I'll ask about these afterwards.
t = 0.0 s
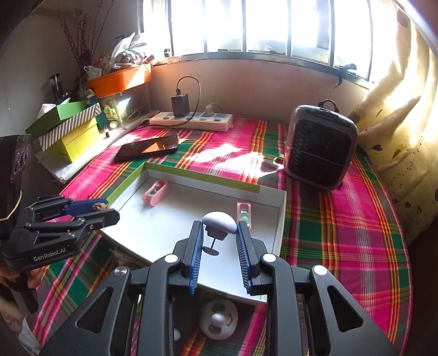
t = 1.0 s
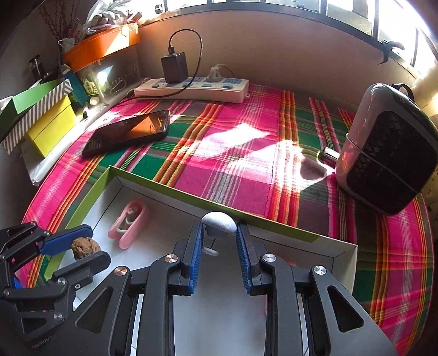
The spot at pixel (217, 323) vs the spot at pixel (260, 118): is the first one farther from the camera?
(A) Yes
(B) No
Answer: (B) No
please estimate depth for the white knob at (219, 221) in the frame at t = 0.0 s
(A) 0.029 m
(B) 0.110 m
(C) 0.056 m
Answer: (B) 0.110 m
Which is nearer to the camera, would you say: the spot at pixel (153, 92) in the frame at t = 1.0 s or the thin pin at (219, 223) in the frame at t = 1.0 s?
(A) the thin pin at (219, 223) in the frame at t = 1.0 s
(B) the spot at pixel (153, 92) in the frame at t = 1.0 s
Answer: (A) the thin pin at (219, 223) in the frame at t = 1.0 s
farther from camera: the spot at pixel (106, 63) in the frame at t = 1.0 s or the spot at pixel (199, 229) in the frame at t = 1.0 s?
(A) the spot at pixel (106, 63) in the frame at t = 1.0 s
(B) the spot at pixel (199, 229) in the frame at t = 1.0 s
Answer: (A) the spot at pixel (106, 63) in the frame at t = 1.0 s
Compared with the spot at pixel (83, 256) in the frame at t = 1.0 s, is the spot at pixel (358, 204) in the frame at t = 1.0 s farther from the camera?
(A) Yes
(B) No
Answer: (A) Yes
